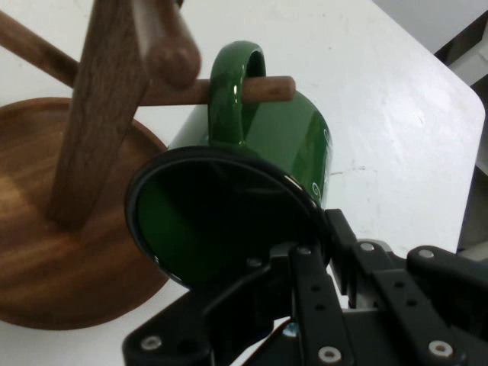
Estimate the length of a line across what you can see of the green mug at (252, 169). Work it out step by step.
Real size ≈ 10.6 cm
Edge pixels: (177, 280), (303, 96)
Size in the image = √((303 - 177)² + (280 - 96)²) = 223 px
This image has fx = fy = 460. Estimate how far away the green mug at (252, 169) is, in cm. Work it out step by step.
Distance from the camera = focal length · real size / size in the image = 460 · 10.6 / 223 = 21.9 cm
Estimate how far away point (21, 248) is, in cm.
25.2
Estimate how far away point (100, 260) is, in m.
0.27
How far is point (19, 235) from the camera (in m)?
0.25
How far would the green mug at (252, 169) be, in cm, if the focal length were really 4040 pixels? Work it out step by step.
Distance from the camera = focal length · real size / size in the image = 4040 · 10.6 / 223 = 192.0 cm
